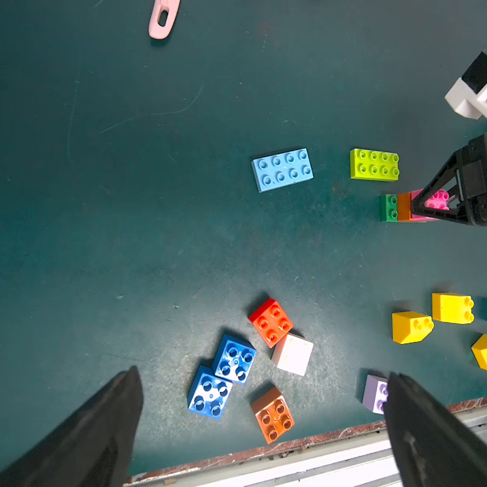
<question>Would choosing the green brick seen at 388,200 be an error if the request was for whichever of the green brick seen at 388,200 and the light-blue brick seen at 283,169 is further left in the image?
(A) no (B) yes</question>
<answer>(B) yes</answer>
<question>Of left or right, which half of the picture contains the green brick seen at 388,200?
(A) left (B) right</question>
<answer>(B) right</answer>
